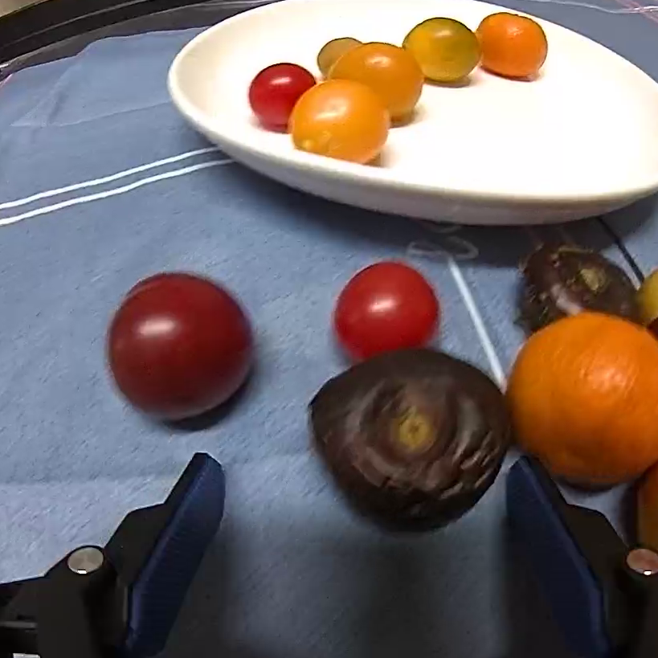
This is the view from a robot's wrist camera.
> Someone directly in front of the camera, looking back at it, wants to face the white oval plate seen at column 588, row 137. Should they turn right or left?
left
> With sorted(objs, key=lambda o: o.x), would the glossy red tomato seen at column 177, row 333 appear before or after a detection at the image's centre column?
before
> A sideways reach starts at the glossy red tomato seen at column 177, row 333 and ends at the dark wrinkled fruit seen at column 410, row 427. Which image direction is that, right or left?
right
